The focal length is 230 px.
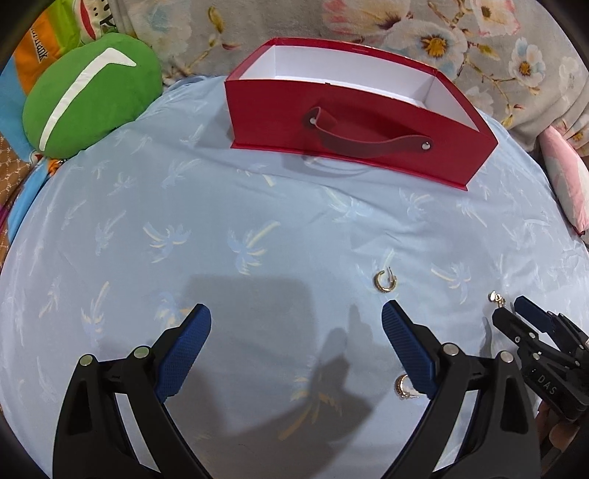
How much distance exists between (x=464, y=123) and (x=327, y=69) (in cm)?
26.7

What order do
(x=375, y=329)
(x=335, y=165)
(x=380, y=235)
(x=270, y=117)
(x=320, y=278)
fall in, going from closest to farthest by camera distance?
(x=375, y=329)
(x=320, y=278)
(x=380, y=235)
(x=270, y=117)
(x=335, y=165)

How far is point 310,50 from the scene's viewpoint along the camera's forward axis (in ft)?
1.022

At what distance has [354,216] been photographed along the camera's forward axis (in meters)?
0.199

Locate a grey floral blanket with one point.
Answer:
(478, 40)

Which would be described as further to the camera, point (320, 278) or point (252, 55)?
point (252, 55)

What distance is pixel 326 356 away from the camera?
0.431 feet

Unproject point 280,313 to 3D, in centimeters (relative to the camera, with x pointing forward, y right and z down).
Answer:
(14.8, -1.0, 5.0)

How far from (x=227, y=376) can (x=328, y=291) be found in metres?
0.091

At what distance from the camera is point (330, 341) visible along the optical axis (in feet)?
0.453

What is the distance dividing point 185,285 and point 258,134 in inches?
7.23

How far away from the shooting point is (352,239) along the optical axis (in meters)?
0.185

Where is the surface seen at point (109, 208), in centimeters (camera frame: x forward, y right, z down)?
(19.4, -21.1, -3.5)

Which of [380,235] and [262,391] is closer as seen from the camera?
[262,391]

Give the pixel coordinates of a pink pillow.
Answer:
(567,184)

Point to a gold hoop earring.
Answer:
(385, 282)

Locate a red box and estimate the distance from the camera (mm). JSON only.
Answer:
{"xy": [350, 144], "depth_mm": 197}

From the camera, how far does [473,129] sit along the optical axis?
0.557 feet

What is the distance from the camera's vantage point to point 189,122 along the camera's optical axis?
0.974ft

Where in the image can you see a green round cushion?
[88,96]

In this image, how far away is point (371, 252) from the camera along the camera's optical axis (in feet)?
0.586

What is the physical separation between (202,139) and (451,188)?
343mm
